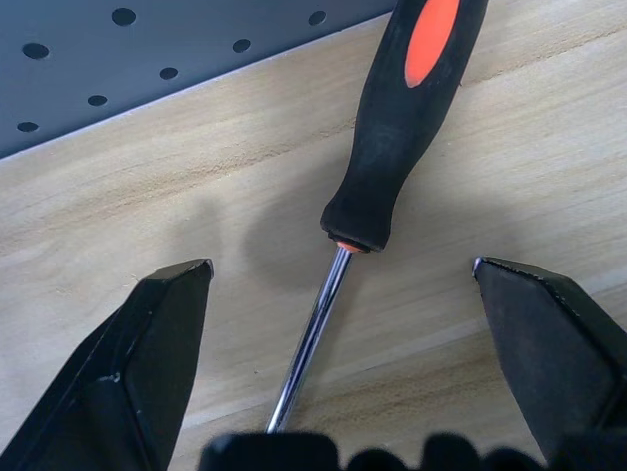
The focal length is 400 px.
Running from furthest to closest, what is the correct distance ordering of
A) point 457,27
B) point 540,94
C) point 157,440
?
point 540,94
point 457,27
point 157,440

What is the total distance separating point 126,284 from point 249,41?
0.289ft

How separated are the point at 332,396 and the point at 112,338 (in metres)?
0.069

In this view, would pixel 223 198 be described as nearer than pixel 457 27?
No

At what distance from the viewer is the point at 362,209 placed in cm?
10.2

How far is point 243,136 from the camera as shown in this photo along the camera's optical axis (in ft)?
0.436

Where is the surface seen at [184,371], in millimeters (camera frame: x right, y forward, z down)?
(-27, 81, 28)

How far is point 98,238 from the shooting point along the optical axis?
0.134 metres

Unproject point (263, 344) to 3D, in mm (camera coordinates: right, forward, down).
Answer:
(-15, 119, 33)

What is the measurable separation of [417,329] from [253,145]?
3.08 inches

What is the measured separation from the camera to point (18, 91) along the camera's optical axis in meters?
0.115

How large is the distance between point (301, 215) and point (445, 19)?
6.5 cm

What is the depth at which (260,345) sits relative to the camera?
0.119 meters

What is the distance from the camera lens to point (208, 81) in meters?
0.137

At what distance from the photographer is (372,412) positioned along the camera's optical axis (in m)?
0.112

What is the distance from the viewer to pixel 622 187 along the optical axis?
0.114 m

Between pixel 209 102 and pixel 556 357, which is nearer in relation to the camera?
pixel 556 357

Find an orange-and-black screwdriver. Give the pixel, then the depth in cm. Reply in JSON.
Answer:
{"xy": [401, 126], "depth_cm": 9.9}
